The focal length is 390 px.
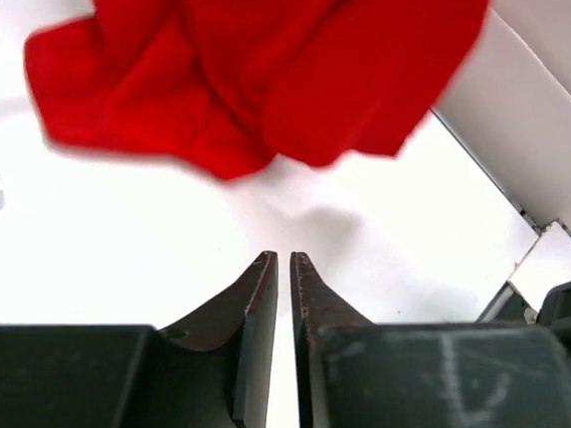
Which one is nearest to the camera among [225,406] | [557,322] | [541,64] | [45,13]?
[225,406]

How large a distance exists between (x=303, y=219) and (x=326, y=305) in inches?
14.01

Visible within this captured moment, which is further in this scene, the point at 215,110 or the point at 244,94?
the point at 215,110

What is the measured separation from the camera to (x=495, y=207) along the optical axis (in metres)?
0.588

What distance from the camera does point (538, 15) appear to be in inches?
21.00

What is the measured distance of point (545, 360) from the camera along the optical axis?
31 mm

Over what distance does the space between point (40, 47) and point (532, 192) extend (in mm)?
707

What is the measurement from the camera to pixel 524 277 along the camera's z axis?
53.1 centimetres

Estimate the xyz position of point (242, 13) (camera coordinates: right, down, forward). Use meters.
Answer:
(-0.038, -0.177, 0.347)

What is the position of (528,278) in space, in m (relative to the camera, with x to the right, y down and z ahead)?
(0.338, 0.090, 0.533)

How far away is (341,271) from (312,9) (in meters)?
0.260

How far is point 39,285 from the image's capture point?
1.050 ft

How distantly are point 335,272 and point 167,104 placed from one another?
0.846ft

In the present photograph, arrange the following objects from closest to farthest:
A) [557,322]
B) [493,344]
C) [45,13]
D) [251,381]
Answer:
[493,344] < [251,381] < [557,322] < [45,13]

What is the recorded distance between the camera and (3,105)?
0.377 meters

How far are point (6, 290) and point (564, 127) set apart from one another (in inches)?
27.74

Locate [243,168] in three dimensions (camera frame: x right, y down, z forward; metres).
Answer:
(-0.046, -0.051, 0.442)

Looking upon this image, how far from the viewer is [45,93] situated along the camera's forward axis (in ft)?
1.295

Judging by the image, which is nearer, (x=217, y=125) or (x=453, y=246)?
(x=217, y=125)

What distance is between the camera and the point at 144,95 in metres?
0.412

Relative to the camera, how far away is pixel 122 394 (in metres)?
0.034

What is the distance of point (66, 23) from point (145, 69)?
0.109 meters
